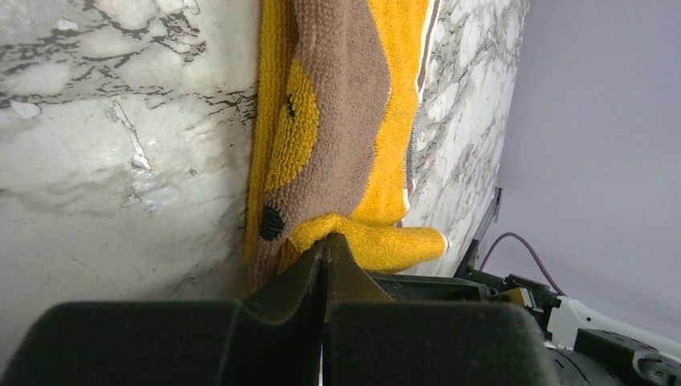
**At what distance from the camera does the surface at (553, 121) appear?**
About 67.1 cm from the camera.

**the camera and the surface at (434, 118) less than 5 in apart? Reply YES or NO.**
NO

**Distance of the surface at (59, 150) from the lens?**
Roughly 6.9 cm from the viewpoint.

